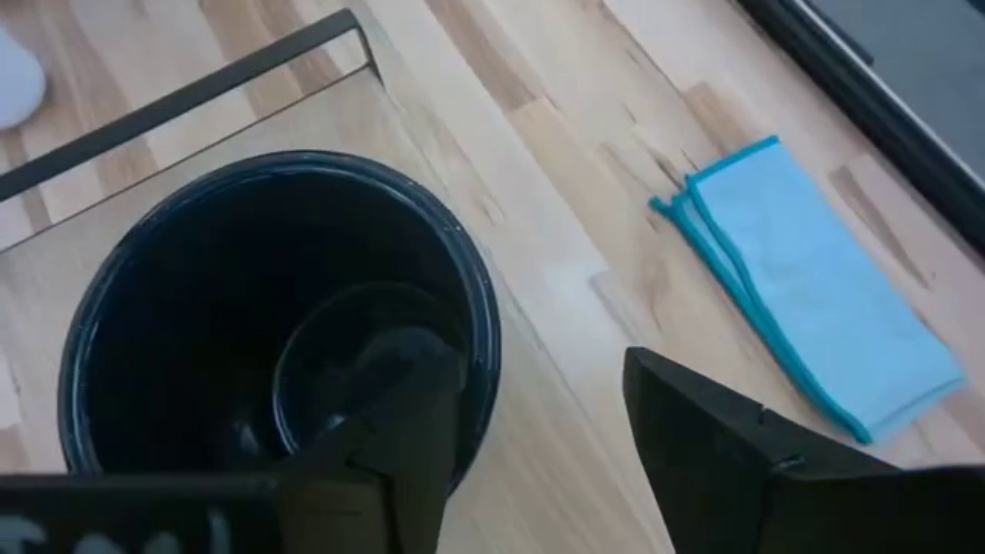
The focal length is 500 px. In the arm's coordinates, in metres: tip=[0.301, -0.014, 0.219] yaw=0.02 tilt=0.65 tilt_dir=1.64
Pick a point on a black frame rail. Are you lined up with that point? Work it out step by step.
Black frame rail: at (330, 28)
Going straight down, the gripper lands at: (531, 392)
Error right in the picture: about -0.082 m
Error up in the picture: about 0.148 m
Picture right, in the arm's axes = (cos(yaw), sin(yaw)) = (cos(0.02), sin(0.02)) = (1.000, 0.020)
Picture up, in the arm's axes = (-sin(yaw), cos(yaw)) = (-0.020, 1.000)
Move = error right * picture right + error up * picture up = -0.082 * (1.000, 0.020) + 0.148 * (-0.020, 1.000) = (-0.085, 0.146) m
New position = tip + move = (0.301, -0.014) + (-0.085, 0.146) = (0.216, 0.132) m
Length of the move = sqrt((-0.085)^2 + 0.146^2) = 0.169 m
Lined up (within 0.02 m)? 0.169 >= 0.02, so no
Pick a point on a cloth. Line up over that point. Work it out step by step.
Cloth: at (859, 354)
Going straight down, the gripper lands at: (531, 392)
Error right in the picture: about 0.214 m
Error up in the picture: about 0.031 m
Picture right, in the arm's axes = (cos(yaw), sin(yaw)) = (cos(0.02), sin(0.02)) = (1.000, 0.020)
Picture up, in the arm's axes = (-sin(yaw), cos(yaw)) = (-0.020, 1.000)
Move = error right * picture right + error up * picture up = 0.214 * (1.000, 0.020) + 0.031 * (-0.020, 1.000) = (0.213, 0.035) m
New position = tip + move = (0.301, -0.014) + (0.213, 0.035) = (0.514, 0.021) m
Length of the move = sqrt(0.213^2 + 0.035^2) = 0.216 m
Lined up before moving (within 0.02 m)? 0.216 >= 0.02, so no
